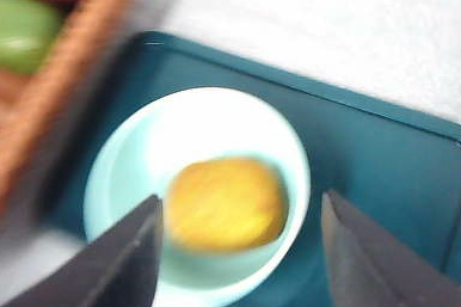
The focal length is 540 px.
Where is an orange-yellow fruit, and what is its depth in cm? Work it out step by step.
Position in the image: (225, 204)
Edge pixels: (226, 158), (226, 253)
Apparent size = 253 - 158 = 95 px
Actual size ≈ 5.3 cm
Depth = focal length * actual size / apparent size = 540 * 5.3 / 95 = 30.1 cm
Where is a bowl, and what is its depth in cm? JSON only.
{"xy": [136, 179], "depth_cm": 32.7}
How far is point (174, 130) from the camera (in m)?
0.336
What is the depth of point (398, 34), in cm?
37.5
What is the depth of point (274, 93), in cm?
37.0
